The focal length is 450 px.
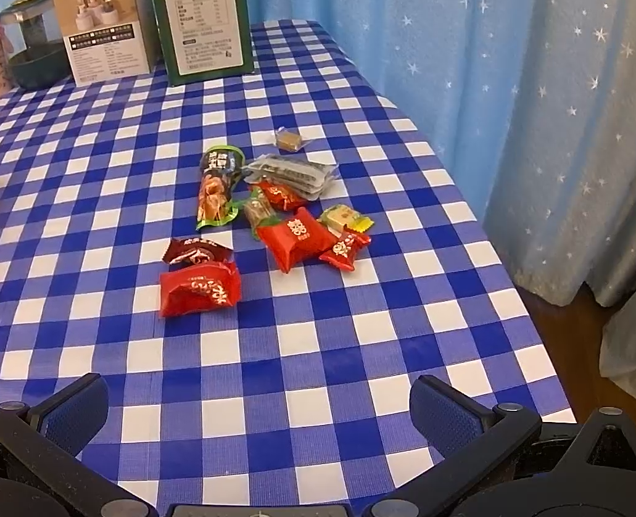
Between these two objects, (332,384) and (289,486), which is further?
(332,384)

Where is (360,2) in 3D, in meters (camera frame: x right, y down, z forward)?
(0.103, -0.530, 0.855)

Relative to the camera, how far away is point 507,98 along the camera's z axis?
3.319 feet

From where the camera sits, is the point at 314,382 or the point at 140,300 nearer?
the point at 314,382

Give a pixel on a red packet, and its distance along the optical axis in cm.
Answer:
(199, 289), 33.3 cm

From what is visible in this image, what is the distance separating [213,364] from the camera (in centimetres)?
31.7

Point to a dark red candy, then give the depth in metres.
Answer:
(196,252), 0.373 metres

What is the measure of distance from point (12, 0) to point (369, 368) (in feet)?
3.751

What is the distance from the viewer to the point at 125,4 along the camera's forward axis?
58.8 cm

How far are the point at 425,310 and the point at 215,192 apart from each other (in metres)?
0.217

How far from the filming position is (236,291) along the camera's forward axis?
33.9 cm

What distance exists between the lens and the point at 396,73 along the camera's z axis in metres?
0.971

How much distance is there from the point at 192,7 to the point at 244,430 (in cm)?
54.6

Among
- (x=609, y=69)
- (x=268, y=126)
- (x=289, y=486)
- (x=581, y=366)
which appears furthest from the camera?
(x=581, y=366)

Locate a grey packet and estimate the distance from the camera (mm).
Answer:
[292,174], 435 mm

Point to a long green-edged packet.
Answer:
(216, 196)

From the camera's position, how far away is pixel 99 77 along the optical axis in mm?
665

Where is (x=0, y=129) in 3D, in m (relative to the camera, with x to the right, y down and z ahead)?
(-0.485, -0.206, 0.575)

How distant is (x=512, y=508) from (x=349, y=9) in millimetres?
990

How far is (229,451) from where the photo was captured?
0.891 ft

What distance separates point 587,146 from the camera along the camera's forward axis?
964 mm
